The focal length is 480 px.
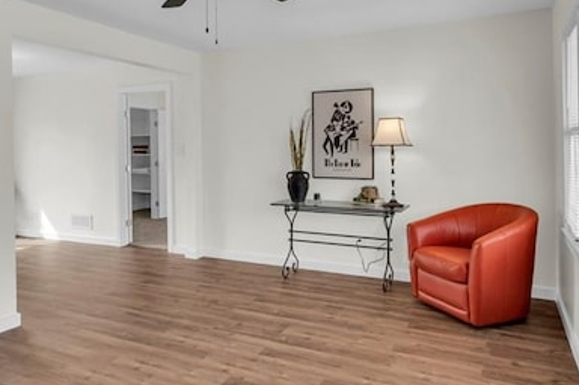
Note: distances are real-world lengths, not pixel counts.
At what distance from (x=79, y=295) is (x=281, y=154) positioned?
2422 millimetres

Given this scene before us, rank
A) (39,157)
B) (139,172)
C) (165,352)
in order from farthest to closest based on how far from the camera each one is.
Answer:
(139,172) → (39,157) → (165,352)

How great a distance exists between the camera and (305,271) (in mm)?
5122

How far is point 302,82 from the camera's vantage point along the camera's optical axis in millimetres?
5039

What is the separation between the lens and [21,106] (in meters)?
6.74

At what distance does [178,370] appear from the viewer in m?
2.85

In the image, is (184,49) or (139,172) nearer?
(184,49)

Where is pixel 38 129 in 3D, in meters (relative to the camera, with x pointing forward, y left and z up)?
(6.67, 3.64, 0.92)

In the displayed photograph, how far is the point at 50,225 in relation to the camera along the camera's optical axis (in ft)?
22.0

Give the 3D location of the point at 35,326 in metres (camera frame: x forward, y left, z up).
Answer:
(3.48, 1.87, -0.98)

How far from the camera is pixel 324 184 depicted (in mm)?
5056

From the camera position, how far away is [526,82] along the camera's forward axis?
165 inches

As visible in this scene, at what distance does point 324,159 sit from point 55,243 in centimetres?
397

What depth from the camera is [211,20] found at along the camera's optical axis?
4.05m

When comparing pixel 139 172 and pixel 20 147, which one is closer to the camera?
pixel 20 147

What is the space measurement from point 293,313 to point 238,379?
1.13 m

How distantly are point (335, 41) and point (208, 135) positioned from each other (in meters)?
1.82

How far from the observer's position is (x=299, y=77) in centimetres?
505

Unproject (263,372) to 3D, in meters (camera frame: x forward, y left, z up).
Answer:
(2.85, 0.16, -1.03)

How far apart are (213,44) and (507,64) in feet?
9.37

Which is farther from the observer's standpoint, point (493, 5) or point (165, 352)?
point (493, 5)

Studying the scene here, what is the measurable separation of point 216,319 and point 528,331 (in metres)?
2.20

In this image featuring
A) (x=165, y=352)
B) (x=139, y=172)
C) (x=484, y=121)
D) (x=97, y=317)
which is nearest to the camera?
(x=165, y=352)
